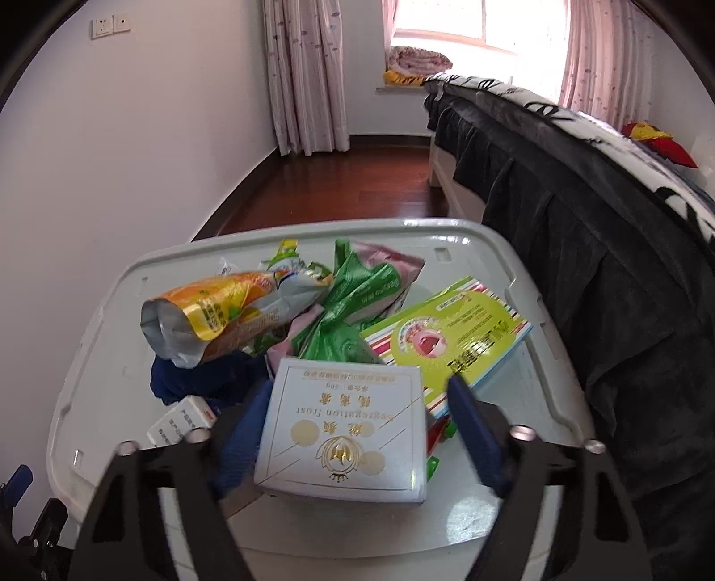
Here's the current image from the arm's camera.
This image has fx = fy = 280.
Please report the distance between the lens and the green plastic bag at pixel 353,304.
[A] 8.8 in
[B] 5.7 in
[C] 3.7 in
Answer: [A] 8.8 in
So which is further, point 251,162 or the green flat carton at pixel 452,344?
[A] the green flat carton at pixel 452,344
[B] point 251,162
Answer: [B] point 251,162
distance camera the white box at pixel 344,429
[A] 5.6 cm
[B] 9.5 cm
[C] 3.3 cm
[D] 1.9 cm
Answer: [B] 9.5 cm
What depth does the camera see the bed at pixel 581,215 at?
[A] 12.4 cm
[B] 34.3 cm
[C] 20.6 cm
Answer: [C] 20.6 cm
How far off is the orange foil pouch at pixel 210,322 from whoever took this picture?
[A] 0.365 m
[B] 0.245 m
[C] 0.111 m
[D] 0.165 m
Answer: [C] 0.111 m
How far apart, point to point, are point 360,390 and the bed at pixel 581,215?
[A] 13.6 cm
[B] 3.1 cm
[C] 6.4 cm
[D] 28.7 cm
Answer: [D] 28.7 cm
